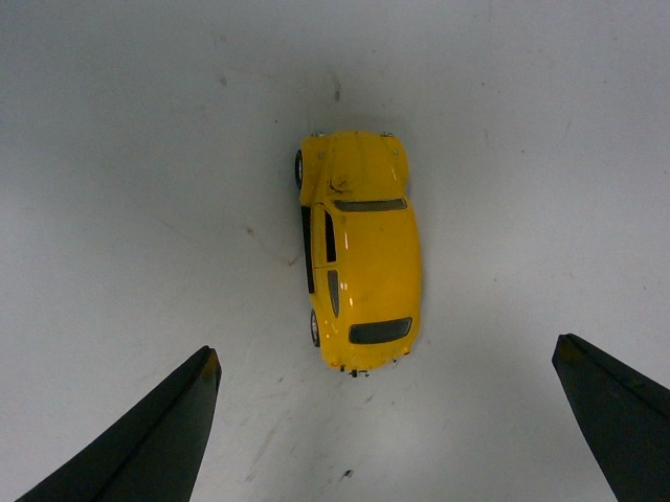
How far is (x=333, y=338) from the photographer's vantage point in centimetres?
15.9

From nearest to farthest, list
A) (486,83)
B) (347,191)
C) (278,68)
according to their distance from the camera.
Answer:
(347,191) → (278,68) → (486,83)

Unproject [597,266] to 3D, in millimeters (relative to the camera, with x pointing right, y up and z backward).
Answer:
(149, -6, -236)

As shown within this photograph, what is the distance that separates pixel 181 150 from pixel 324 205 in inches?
2.55

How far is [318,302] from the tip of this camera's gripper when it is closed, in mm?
65

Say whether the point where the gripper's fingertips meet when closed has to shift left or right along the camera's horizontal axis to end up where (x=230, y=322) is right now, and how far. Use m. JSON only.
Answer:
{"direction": "left", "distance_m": 0.051}

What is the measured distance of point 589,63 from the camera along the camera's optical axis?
24.1cm

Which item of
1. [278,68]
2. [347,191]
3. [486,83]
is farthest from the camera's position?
[486,83]

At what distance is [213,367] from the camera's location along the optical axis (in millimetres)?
98

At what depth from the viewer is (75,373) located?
0.158 metres

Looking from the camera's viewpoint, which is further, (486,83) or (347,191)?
(486,83)

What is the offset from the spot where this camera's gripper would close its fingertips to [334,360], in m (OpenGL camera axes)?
(-0.008, -0.019, -0.067)

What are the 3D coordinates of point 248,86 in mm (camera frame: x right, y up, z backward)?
(-37, 73, -178)

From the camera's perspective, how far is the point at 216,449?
0.567 feet

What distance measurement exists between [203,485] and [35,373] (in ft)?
0.258

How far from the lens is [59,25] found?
0.522 ft

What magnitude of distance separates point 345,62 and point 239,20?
5.0 cm

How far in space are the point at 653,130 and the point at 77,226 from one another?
31.5 centimetres

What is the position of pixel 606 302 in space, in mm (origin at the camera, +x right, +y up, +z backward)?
(156, -27, -237)

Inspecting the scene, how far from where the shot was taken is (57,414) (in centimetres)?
15.6

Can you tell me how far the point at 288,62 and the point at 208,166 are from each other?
0.059 meters

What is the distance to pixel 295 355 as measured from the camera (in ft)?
0.601

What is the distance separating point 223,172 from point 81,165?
0.176 ft

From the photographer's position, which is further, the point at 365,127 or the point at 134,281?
the point at 365,127

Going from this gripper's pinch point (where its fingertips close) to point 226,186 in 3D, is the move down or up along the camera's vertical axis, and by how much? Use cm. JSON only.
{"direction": "up", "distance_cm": 5.1}

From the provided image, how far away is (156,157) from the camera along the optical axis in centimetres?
16.7

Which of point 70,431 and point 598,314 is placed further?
point 598,314
